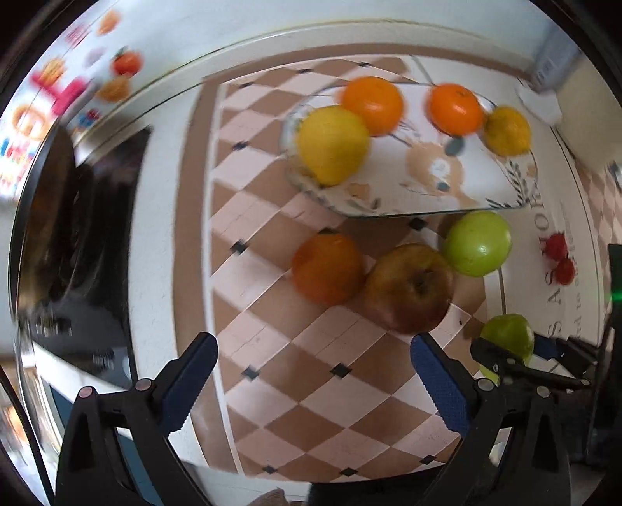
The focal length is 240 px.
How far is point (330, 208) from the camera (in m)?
0.18
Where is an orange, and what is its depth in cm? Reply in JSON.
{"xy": [329, 268], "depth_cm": 15.5}
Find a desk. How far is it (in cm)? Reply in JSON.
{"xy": [163, 187], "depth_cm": 25.0}
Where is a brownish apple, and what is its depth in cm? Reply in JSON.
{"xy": [408, 288], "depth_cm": 14.0}
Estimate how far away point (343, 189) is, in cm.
20.1
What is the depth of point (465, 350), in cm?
17.5
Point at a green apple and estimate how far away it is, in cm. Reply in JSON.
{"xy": [478, 243], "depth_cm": 14.3}
